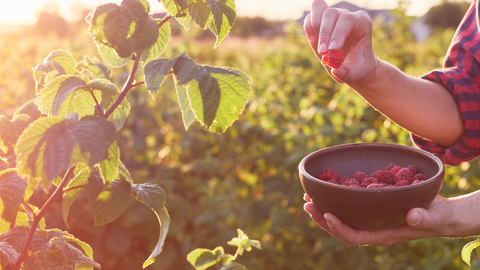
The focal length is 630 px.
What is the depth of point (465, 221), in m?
0.766
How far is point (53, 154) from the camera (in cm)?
57.3
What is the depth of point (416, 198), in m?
0.737
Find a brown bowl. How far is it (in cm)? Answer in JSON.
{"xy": [365, 198], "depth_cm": 73.4}
